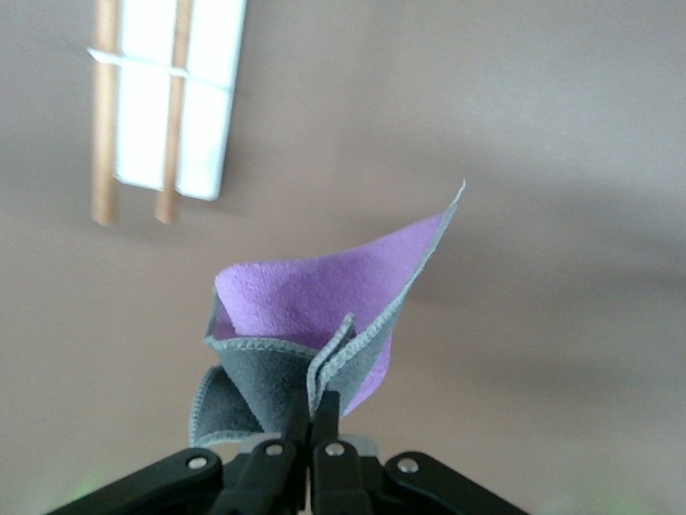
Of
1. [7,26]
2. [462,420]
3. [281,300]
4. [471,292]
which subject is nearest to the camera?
[281,300]

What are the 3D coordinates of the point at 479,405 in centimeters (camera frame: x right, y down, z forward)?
(18.6, 20.1, 59.4)

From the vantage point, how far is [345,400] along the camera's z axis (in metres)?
0.200

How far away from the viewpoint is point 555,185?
1.606 ft

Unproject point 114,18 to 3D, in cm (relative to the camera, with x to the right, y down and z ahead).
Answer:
(-14.9, -15.5, 28.7)

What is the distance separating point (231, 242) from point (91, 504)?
1.319ft

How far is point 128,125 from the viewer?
39.6 centimetres

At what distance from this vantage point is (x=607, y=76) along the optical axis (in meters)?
0.451

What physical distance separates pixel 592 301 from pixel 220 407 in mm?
503

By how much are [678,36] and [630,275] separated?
26.2 cm

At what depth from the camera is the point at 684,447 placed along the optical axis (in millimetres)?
654

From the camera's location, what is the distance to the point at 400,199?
482mm

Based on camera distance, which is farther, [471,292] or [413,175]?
[471,292]

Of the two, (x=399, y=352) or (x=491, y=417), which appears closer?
(x=399, y=352)

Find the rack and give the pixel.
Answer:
[164, 90]

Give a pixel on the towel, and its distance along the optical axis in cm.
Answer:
(317, 307), 22.6 cm

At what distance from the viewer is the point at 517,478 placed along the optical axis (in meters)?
0.650

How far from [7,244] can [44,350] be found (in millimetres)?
133

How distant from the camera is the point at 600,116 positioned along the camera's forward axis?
1.527ft
